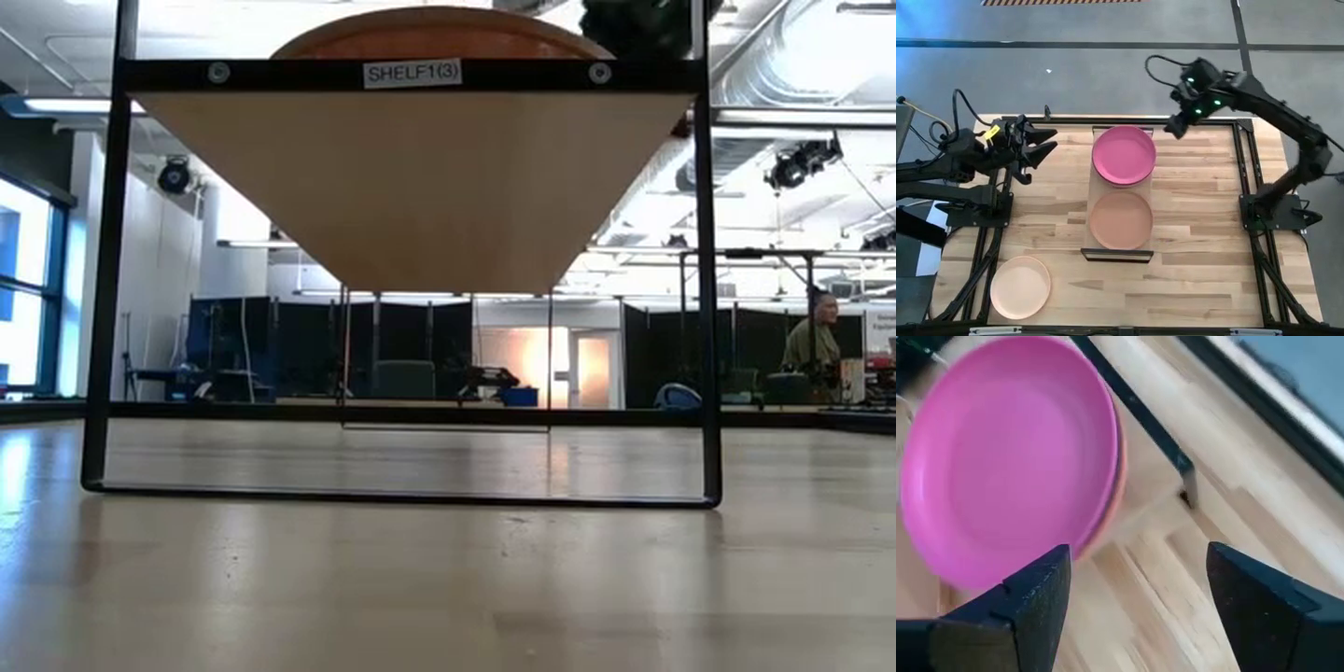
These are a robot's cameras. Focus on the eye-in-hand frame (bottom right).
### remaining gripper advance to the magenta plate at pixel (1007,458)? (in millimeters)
150 mm

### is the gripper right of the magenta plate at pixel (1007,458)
Yes

